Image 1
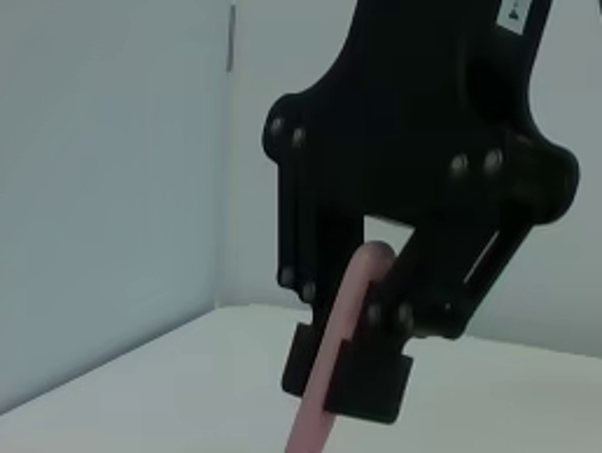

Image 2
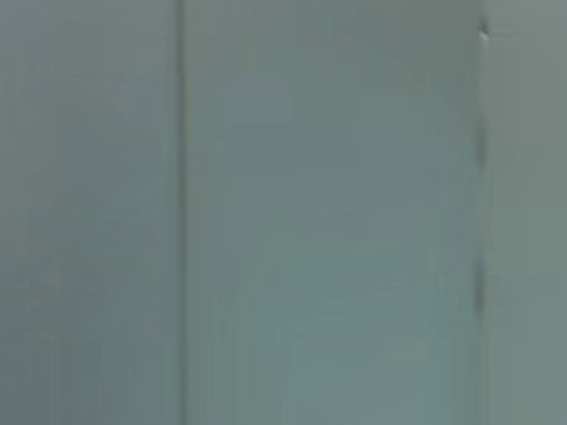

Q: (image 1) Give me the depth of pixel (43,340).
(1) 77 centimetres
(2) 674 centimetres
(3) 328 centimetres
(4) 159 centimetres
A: (1)
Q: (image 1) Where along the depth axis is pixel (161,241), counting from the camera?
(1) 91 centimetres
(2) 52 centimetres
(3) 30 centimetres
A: (1)
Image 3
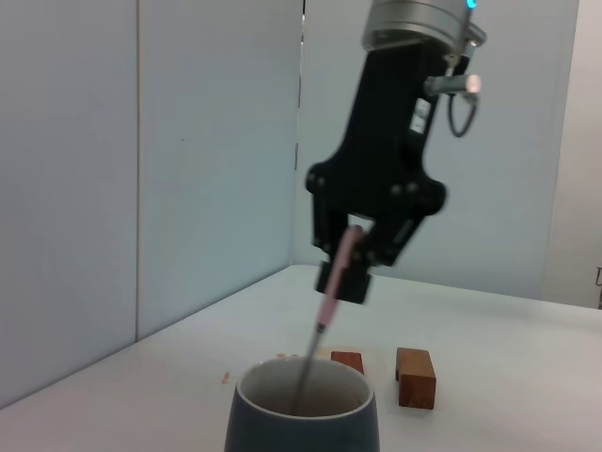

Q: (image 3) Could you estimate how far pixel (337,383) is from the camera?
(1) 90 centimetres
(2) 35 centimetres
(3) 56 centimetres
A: (2)
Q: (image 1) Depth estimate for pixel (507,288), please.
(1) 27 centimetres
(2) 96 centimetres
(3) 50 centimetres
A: (2)
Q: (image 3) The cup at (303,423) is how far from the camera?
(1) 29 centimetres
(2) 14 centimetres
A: (1)
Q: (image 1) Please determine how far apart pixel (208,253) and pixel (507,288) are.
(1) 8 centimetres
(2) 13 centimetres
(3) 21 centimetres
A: (3)
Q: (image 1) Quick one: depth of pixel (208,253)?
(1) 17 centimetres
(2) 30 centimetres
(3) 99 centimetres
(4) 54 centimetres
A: (3)
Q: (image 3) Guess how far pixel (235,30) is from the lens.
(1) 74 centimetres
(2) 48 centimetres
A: (1)
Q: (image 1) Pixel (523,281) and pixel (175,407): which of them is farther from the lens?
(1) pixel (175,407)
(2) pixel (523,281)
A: (2)
